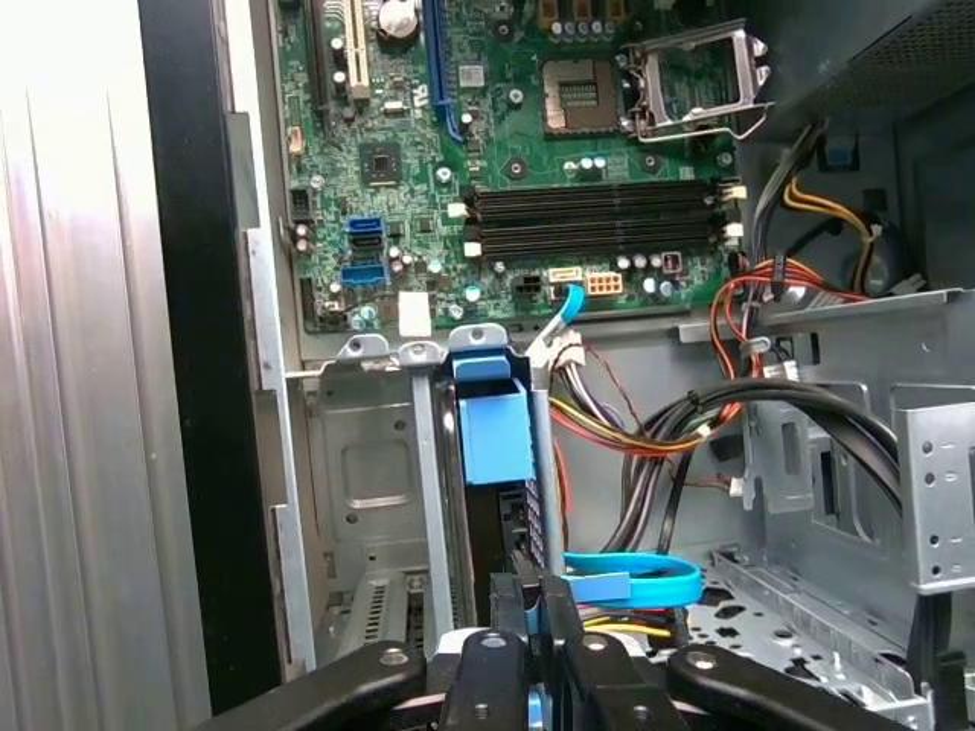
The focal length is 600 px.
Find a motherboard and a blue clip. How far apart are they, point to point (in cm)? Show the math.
Motherboard: at (476, 175), depth ≈ 32.9 cm
Blue clip: at (607, 579), depth ≈ 17.2 cm
Gap across the image ≈ 17.2 cm
Depth gap = 32.9 - 17.2 = 15.7 cm
Total distance = √(gap across the image² + depth gap²) = √(17.2² + 15.7²) = 23.3 cm
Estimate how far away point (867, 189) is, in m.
0.366
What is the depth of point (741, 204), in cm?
35.1
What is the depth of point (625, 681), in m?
0.100
